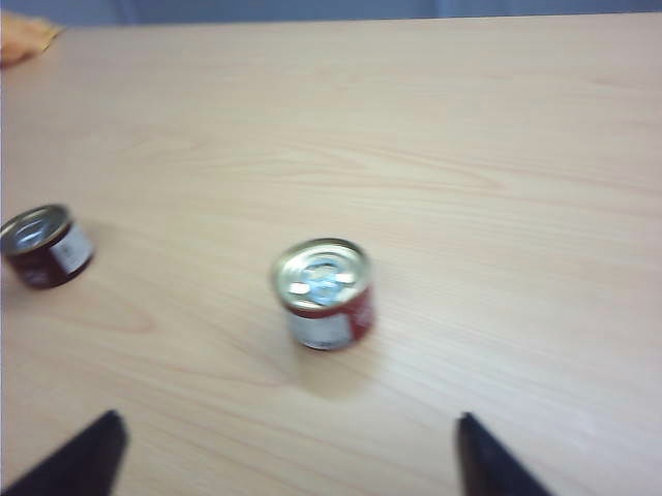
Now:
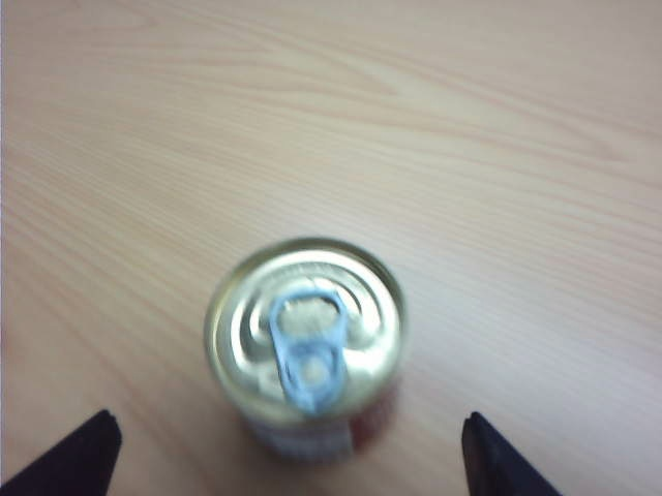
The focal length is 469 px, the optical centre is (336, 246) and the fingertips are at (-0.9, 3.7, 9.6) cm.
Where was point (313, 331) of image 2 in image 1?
[323, 276]
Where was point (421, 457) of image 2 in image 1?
[389, 341]
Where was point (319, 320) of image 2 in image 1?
[326, 272]
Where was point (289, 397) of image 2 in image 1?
[313, 299]
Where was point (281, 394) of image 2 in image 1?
[310, 299]
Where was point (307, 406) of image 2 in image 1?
[322, 302]
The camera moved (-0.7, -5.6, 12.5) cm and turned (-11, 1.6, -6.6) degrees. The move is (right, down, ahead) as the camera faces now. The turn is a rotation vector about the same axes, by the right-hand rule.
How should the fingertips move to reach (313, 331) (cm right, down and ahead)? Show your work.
In image 1: (323, 276)
Lens distortion: small
Without the rotation = (323, 276) rotated by (11, -1.6, 6.6) degrees = (312, 183)
Parallax in y = 183 - 331 = -148 px
Pixels from centre = 183 - 246 = -63 px
Depth = (focal length · move down - pixels from centre · move ahead) / parallax = (469 · (-5.6) - (-63) · 12.5) / (-148) = (-2626.4 - (-787.5)) / (-148) = -1838.9 / (-148) = 12.4 cm
Right of the camera = (x - centre x) · depth / focal length = (313 - 336) · 12.4 / 469 = -0.6 cm
Down from the camera = (y - centre y) · depth / focal length = (331 - 246) · 12.4 / 469 = 2.2 cm
From the fingertips = (right, down, depth) - fingertips = (-0.6, 2.2, 12.4) - (-0.9, 3.7, 9.6) = (0.3, -1.5, 2.8) cm
Between the fingers? no
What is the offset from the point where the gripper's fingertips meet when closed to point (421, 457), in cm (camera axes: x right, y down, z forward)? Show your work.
In image 1: (389, 341)
Lens distortion: small
Without the rotation = (389, 341) rotated by (11, -1.6, 6.6) degrees = (369, 254)
Parallax in y = 254 - 457 = -203 px
Pixels from centre = 254 - 246 = 8 px
Depth = (focal length · move down - pixels from centre · move ahead) / parallax = (469 · (-5.6) - 8 · 12.5) / (-203) = (-2626.4 - 100) / (-203) = -2726.4 / (-203) = 13.4 cm
Right of the camera = (x - centre x) · depth / focal length = (421 - 336) · 13.4 / 469 = 2.4 cm
Down from the camera = (y - centre y) · depth / focal length = (457 - 246) · 13.4 / 469 = 6.0 cm
From the fingertips = (right, down, depth) - fingertips = (2.4, 6.0, 13.4) - (-0.9, 3.7, 9.6) = (3.3, 2.3, 3.8) cm
Between the fingers? no
